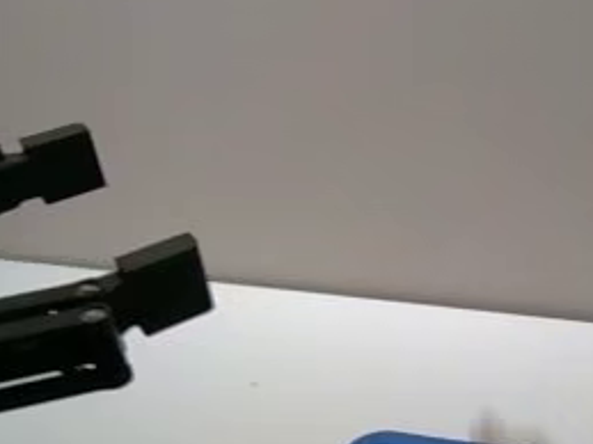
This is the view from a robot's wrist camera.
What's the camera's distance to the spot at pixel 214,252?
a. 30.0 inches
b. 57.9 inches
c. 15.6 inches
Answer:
a
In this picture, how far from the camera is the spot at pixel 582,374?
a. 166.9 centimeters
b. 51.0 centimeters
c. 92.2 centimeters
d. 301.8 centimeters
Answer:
b
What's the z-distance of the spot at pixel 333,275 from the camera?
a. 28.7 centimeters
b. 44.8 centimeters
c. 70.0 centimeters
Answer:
c
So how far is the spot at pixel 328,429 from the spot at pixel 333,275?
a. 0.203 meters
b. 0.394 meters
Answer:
a
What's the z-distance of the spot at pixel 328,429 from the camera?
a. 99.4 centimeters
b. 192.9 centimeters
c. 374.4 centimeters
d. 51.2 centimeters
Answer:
d
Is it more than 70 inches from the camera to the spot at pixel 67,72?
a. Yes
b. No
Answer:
b
